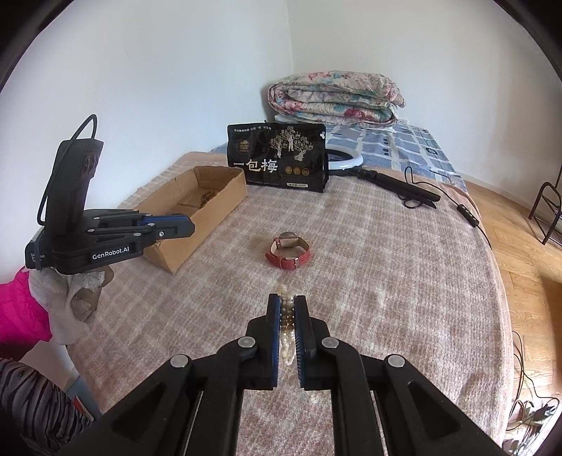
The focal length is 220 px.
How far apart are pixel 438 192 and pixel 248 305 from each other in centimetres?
52.0

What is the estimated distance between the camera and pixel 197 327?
9.79 inches

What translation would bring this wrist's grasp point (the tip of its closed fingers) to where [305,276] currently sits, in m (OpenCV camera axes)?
(0.030, 0.008, 0.166)

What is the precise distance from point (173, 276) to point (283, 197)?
0.271m

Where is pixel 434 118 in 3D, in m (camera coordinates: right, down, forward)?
(1.071, -0.894, 1.054)

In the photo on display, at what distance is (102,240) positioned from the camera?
0.129 m

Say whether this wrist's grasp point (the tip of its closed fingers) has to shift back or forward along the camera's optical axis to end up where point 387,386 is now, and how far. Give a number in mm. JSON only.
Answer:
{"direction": "back", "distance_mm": 78}

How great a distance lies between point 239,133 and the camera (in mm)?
452

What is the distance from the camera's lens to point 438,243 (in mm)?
316

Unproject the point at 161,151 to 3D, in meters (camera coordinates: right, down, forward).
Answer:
(-0.434, -0.330, 0.632)

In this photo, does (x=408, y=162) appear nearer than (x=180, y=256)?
No

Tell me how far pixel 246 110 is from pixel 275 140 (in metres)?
0.754

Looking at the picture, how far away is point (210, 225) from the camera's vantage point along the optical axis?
377mm

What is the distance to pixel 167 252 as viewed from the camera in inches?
11.47

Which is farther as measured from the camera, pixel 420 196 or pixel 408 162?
pixel 408 162

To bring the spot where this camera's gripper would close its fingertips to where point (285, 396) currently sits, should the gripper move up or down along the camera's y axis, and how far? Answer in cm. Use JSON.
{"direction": "down", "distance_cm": 12.0}

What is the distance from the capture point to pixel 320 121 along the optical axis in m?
1.050

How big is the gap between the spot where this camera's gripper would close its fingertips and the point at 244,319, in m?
0.146

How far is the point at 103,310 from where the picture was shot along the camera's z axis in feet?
0.873

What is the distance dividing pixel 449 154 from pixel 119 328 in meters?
1.933

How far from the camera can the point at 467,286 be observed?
0.241 meters

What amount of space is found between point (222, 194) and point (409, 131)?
1.250m

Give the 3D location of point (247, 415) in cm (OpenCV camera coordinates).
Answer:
(-3.6, 17.5, 16.7)

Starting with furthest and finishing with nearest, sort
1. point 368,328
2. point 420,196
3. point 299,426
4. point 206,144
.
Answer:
1. point 206,144
2. point 420,196
3. point 368,328
4. point 299,426

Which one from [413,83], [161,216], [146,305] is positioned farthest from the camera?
[413,83]

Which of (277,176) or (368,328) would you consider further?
(277,176)

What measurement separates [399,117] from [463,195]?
3.670 feet
